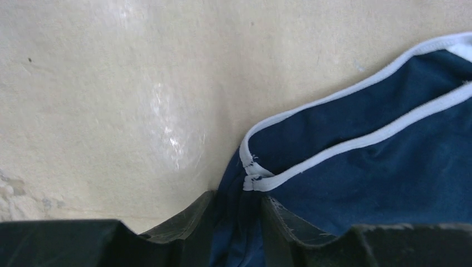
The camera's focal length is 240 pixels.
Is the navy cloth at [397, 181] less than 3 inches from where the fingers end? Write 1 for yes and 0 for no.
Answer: 0
